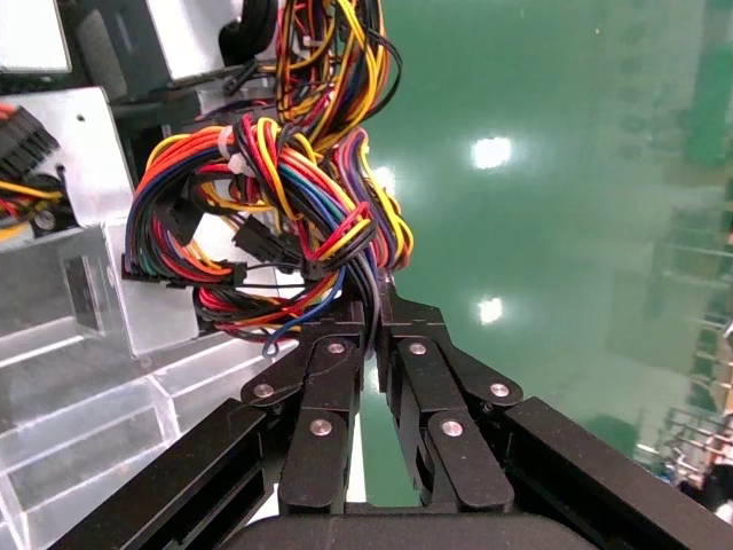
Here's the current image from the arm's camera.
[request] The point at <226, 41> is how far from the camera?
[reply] Approx. 264mm.
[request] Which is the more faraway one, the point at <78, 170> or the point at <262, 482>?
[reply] The point at <78, 170>.
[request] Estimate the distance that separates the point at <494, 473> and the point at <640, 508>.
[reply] Approx. 21mm.
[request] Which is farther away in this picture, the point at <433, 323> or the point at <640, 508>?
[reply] The point at <433, 323>.
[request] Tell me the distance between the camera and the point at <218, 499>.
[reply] Approx. 85mm.
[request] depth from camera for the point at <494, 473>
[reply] Approx. 80mm.
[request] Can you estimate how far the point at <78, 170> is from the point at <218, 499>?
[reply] Approx. 194mm.
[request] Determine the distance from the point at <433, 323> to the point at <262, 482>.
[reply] Approx. 59mm.
